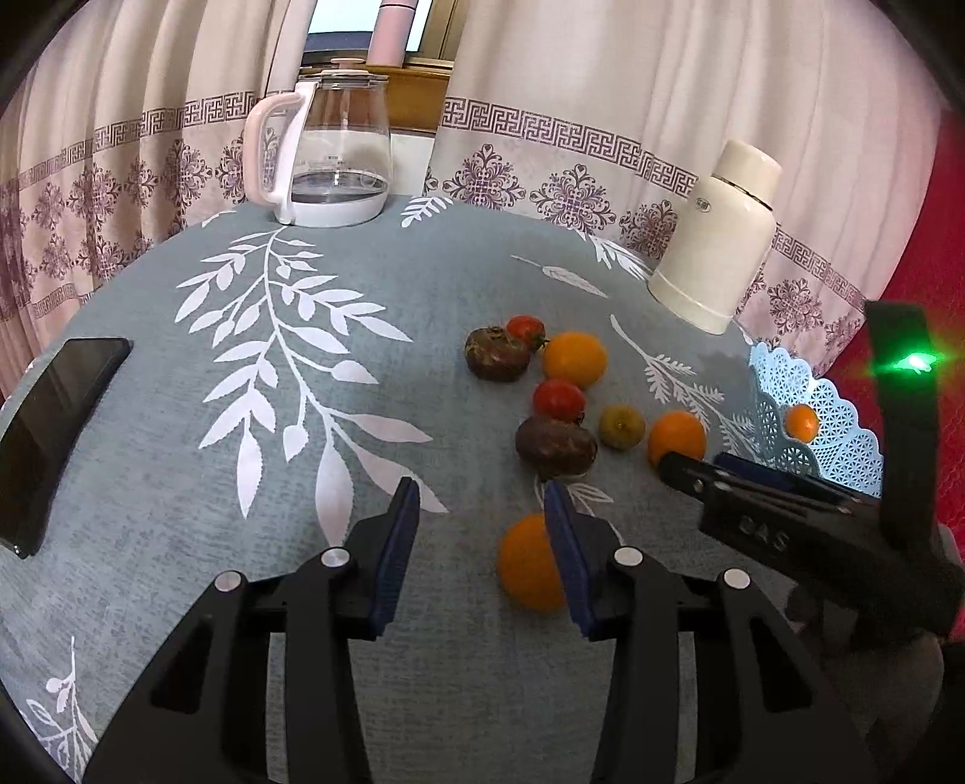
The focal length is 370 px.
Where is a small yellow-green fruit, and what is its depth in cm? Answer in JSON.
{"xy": [622, 427], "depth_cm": 20.1}
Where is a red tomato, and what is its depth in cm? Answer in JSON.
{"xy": [560, 400], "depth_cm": 20.1}
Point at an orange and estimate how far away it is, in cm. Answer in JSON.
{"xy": [528, 564], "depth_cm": 12.1}
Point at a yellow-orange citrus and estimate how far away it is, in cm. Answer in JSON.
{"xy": [575, 359], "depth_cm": 22.6}
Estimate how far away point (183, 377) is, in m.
0.168
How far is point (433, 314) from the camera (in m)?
0.269
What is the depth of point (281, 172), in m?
0.316
